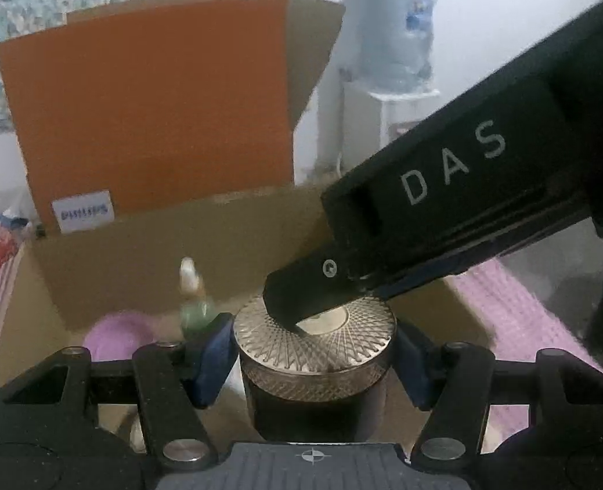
- From the camera's point of view, which is nearer: the spot at pixel [256, 331] or the spot at pixel [365, 238]?
- the spot at pixel [365, 238]
- From this vantage point, how far off is the spot at pixel [273, 242]?
- 405 millimeters
- Report the depth value at the spot at pixel [4, 226].
- 1040 millimeters
- What depth does the camera see the spot at pixel [75, 194] at?
- 589 millimeters
- Judging from the image, how far is the spot at pixel [256, 331] from the spot at pixel [226, 169]?
- 530 millimeters
